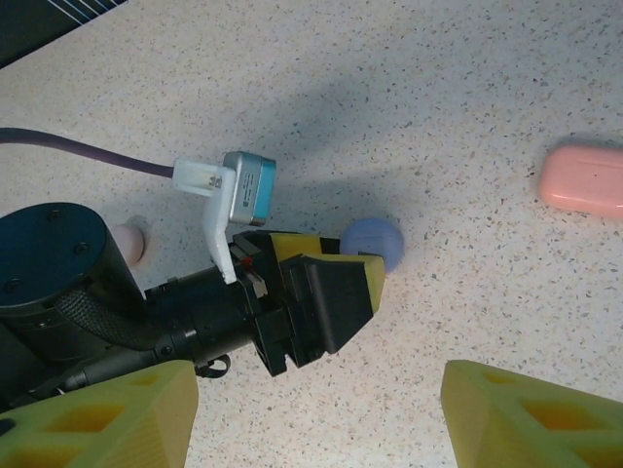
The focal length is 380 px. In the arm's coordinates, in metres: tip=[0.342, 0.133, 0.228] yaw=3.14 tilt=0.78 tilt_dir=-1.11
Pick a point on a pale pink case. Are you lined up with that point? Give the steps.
Pale pink case: at (580, 175)
Going straight down, the gripper lands at: (435, 339)
Offset right in the picture ~ 0.102 m
Offset up in the picture ~ 0.104 m
Picture right, in the arm's axes = (cos(yaw), sin(yaw)) = (cos(3.14), sin(3.14)) = (-1.000, 0.002)
Picture up, in the arm's axes = (-sin(yaw), cos(yaw)) = (-0.002, -1.000)
Move = offset right * picture right + offset up * picture up = 0.102 * (-1.000, 0.002) + 0.104 * (-0.002, -1.000) = (-0.102, -0.104) m
Goal = tip + move = (0.342, 0.133) + (-0.102, -0.104) = (0.240, 0.029) m
Distance to move = sqrt((-0.102)**2 + (-0.104)**2) = 0.146 m
Lined up (within 0.02 m)? 0.146 >= 0.02, so no
